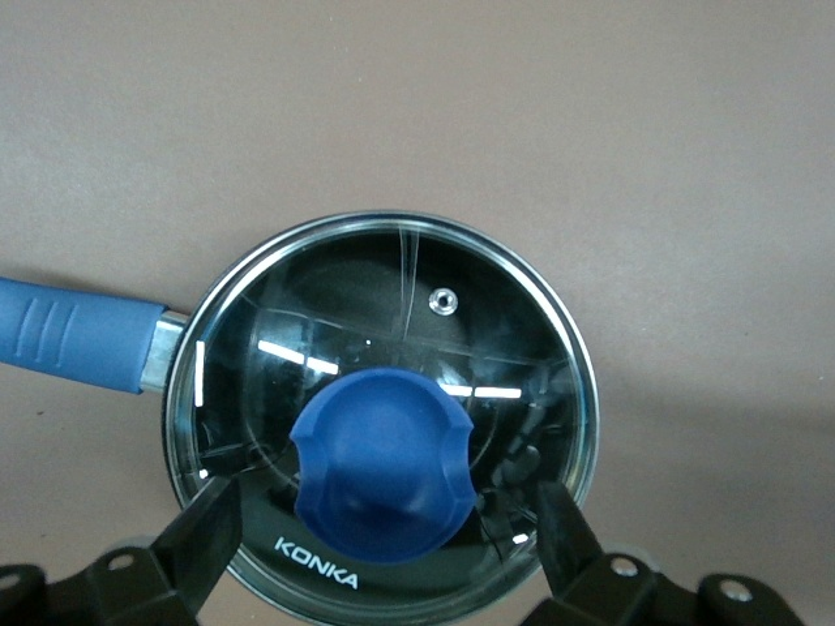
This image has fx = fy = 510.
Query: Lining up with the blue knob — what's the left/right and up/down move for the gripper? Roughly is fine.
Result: left: 1 millimetre, up: 5 millimetres
